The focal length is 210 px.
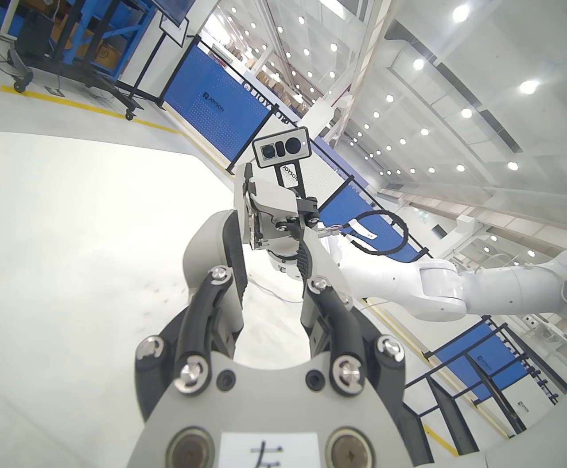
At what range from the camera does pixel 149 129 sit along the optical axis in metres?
2.297

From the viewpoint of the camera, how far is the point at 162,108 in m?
3.215

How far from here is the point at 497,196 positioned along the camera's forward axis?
4416 mm

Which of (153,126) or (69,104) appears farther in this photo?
(153,126)

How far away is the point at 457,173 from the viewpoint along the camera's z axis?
4.867 m

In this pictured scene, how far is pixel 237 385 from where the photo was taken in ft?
0.186

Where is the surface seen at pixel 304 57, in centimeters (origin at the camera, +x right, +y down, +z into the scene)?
(80.0, -475.9, 549.0)

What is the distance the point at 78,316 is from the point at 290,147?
0.909ft

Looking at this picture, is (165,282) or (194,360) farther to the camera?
(165,282)

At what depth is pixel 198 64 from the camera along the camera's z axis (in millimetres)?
2892

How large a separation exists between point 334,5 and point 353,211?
3.941 m

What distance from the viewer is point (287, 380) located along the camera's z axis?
0.058m

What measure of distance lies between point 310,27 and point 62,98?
17.693 feet

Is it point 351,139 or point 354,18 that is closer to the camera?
point 354,18

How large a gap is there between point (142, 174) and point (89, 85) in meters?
2.382

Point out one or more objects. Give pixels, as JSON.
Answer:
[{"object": "key", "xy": [252, 216]}]

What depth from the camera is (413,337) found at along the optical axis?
4.071 metres

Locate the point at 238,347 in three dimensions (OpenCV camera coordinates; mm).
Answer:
(-53, 163, 301)
